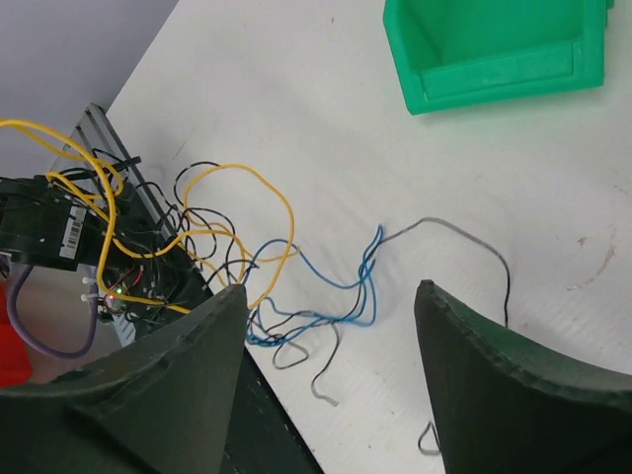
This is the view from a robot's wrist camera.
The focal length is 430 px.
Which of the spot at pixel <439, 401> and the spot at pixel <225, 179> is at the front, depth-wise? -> spot at pixel <439, 401>
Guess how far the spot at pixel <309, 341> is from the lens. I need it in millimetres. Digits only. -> 337
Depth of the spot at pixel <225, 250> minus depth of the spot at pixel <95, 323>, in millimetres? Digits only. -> -85
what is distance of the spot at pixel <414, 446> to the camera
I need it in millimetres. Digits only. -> 271
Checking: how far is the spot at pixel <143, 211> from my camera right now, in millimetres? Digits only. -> 514
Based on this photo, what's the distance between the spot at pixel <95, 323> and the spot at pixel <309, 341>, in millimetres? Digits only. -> 303
